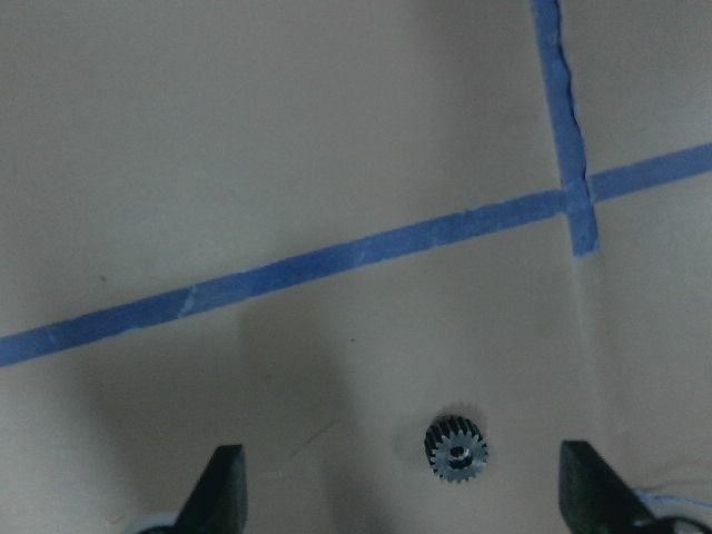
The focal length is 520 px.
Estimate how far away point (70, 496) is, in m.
0.190
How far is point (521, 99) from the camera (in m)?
0.171
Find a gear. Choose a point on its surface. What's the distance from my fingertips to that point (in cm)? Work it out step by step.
Where the fingertips would meet: pixel (399, 454), depth ≈ 16.0 cm
Gear: pixel (456, 447), depth ≈ 19.0 cm
Ahead = object depth − fingertip depth = 19.0 − 16.0 = 3.0 cm
Right of the fingertips ≈ 2.4 cm
Down from the fingertips ≈ 0.9 cm
Straight-line distance = √(ahead² + right² + down²) = √(3.0² + 2.4² + 0.9²) = 3.9 cm
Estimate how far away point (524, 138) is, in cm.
17.4
